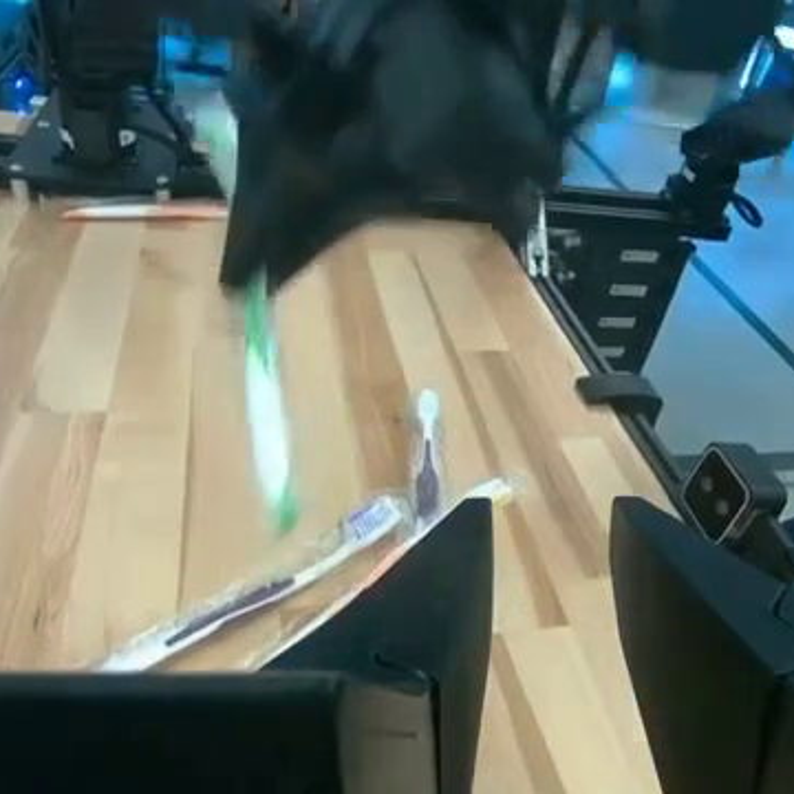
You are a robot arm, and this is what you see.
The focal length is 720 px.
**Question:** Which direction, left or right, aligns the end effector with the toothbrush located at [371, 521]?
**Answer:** Left

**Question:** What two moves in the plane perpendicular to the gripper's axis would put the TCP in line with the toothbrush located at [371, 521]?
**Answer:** Left: 7.5 cm and down: 12.8 cm

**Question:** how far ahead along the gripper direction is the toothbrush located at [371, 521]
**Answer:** 22.9 cm

